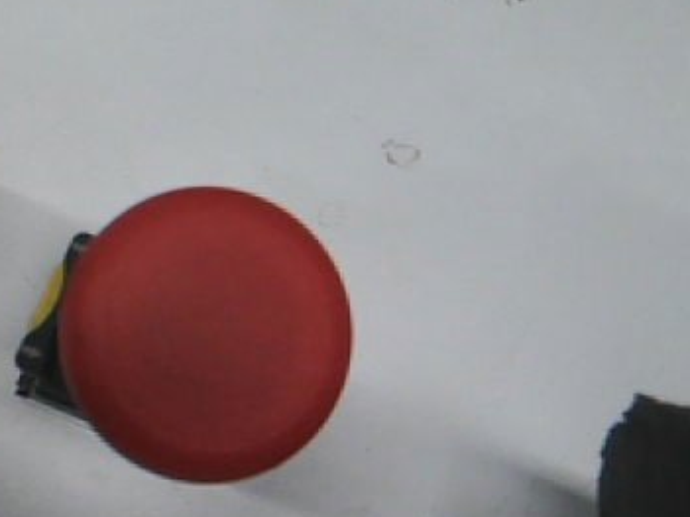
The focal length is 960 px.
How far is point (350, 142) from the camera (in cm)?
21.7
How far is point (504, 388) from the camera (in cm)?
21.7
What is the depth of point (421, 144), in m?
0.222
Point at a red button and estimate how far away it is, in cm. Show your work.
Pixel: (205, 325)
Edge pixels: (104, 232), (310, 438)
Size in the image = sqrt((310 - 104)**2 + (438 - 232)**2) = 291 px
Real size ~ 3.8 cm
Distance = focal length * real size / size in the image = 960 * 3.8 / 291 = 12.5 cm
